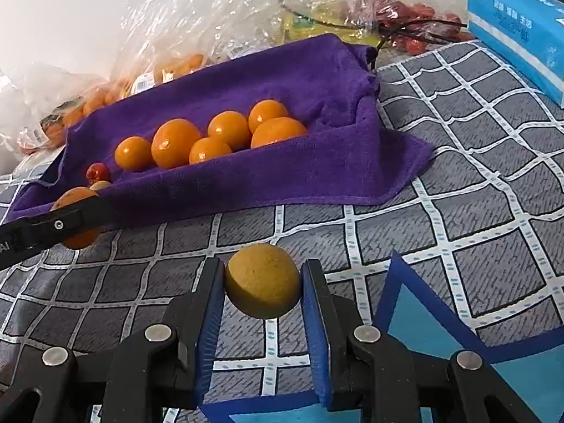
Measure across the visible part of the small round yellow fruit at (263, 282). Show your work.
Actual size ≈ 2.7 cm
Endpoints: (261, 243), (265, 320)
Size in pixels = sqrt((265 - 261)^2 + (320 - 243)^2) = 77 px
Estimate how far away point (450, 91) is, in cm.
24.6
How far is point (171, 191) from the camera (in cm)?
22.3
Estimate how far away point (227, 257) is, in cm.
19.5
